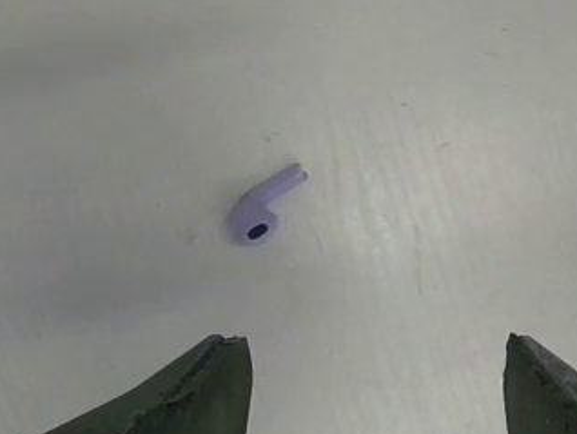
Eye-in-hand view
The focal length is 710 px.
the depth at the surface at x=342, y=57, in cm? 23.8 centimetres
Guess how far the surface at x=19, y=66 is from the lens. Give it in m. 0.229 metres
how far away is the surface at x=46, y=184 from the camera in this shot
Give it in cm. 23.1 centimetres
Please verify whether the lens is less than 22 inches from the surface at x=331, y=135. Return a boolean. true
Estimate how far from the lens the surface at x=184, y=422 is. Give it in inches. 4.0 inches
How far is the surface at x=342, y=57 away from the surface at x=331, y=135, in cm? 2.6 centimetres
